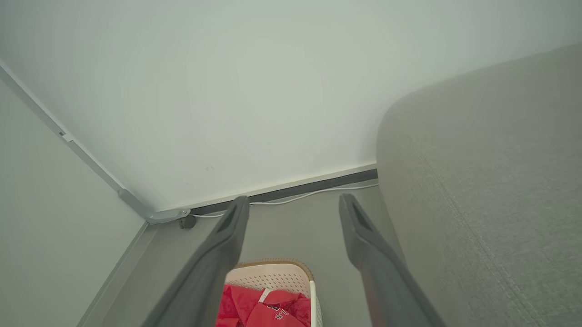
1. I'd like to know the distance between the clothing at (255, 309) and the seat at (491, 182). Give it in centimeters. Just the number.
49.9
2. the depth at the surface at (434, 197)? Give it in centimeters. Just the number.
28.7
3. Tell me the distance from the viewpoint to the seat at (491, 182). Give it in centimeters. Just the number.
23.8
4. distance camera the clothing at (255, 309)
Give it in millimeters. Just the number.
510
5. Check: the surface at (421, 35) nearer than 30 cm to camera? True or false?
false
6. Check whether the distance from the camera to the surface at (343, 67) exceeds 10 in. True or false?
true
